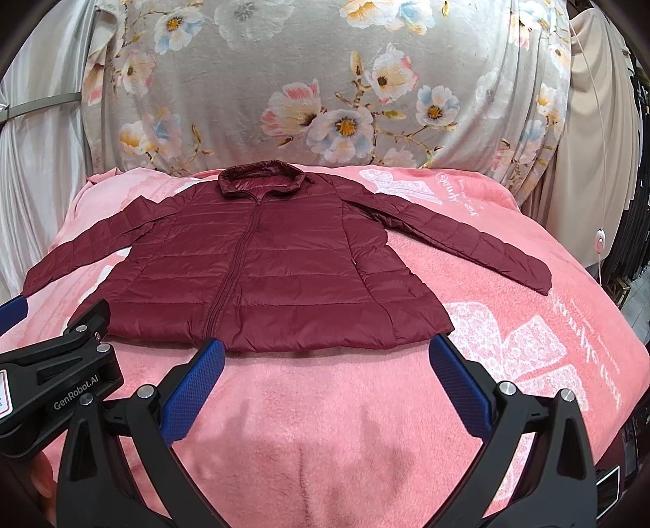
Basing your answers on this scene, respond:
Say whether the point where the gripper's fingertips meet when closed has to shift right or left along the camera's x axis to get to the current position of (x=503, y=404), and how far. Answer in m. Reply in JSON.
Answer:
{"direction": "right", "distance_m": 0.056}

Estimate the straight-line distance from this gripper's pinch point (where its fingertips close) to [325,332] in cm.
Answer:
11.5

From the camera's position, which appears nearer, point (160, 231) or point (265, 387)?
point (265, 387)

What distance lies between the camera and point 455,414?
0.609 ft

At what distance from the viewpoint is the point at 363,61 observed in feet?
1.75

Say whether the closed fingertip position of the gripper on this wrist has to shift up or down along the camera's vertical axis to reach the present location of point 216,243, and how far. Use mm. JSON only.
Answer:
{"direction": "up", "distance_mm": 69}

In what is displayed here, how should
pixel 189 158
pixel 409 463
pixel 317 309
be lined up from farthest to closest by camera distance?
1. pixel 189 158
2. pixel 317 309
3. pixel 409 463

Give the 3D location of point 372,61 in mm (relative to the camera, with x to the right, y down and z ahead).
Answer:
(137, -580, 535)

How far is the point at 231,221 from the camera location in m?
0.47

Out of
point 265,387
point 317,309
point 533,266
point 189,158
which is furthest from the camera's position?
point 189,158

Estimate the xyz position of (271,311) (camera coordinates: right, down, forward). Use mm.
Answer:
(-57, 53, 264)

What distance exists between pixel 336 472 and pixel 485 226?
61.2 cm

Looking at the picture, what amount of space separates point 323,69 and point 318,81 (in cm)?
4.1

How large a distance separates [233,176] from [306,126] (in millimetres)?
264

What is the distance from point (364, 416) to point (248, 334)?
137 millimetres

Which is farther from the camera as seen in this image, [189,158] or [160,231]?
[189,158]

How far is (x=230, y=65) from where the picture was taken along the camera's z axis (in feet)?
1.62

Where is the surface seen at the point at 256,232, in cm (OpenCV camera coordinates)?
(-12.3, -5.4, 43.4)

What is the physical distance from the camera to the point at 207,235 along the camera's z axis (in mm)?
419

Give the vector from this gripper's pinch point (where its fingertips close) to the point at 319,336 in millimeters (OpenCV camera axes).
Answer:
(-7, 35, 107)

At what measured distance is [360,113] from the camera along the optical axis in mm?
659

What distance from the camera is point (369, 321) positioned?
0.25 m

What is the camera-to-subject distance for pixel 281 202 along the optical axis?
1.802ft

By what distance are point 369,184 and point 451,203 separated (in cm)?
24.5

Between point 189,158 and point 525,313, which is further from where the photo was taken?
point 189,158

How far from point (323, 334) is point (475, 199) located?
0.75 metres

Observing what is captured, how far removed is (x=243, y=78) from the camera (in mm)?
530
